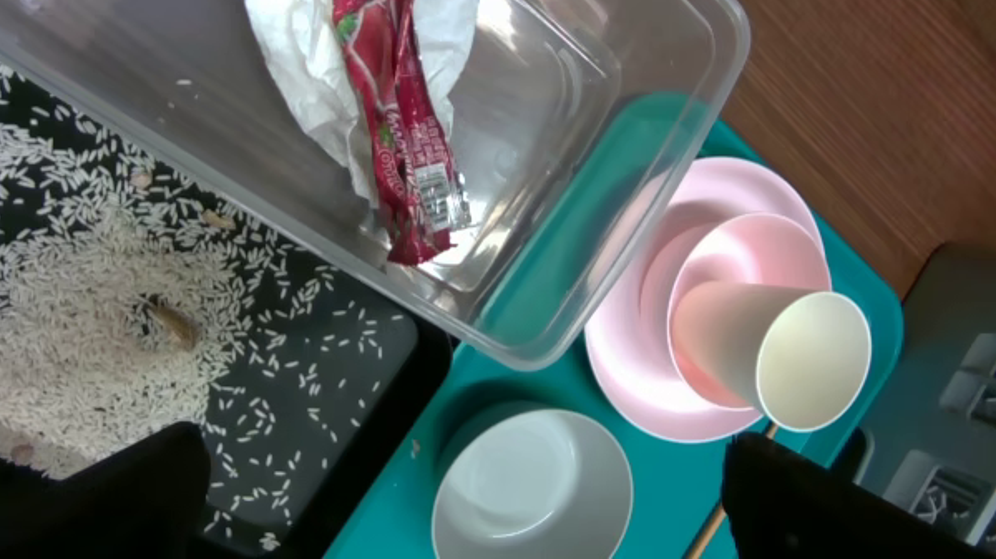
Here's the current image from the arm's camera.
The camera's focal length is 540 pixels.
To aim straight at the tray at (674, 468), how far up or down in the gripper's own frame should the gripper travel?
1) down 0.226 m
2) up 0.226 m

1

What side-to-side motion aligns the claw with the red sauce packet?
1) left 0.024 m
2) right 0.024 m

1

Left or right: where is the tray at (674, 468) relative to the jaws?
1) right
2) left

1

Where's the cup at (774, 337) relative to the claw, left or right?
1) left
2) right

2

how far till the fingertips are even with the tray at (674, 468)
1) 0.206 m
2) 0.113 m
3) 0.062 m
4) 0.375 m

1

